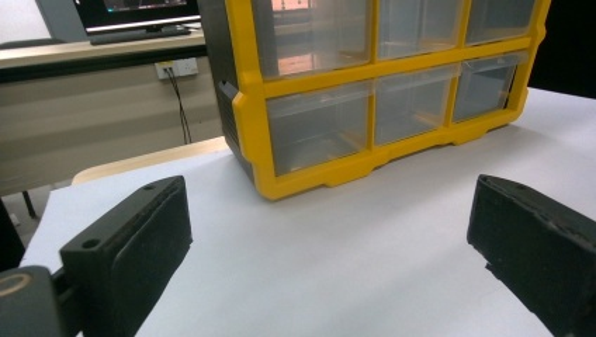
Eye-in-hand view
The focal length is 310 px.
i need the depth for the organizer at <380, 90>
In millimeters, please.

Depth: 302 millimeters.

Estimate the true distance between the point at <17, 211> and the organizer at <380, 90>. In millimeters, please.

I get 1754 millimeters.

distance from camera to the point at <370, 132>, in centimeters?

It's 33.3 centimeters away.

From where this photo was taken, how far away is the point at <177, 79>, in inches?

The depth is 49.9 inches.

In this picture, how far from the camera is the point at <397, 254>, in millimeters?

236 millimeters or so.

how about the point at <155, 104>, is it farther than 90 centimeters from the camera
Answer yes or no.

Yes.

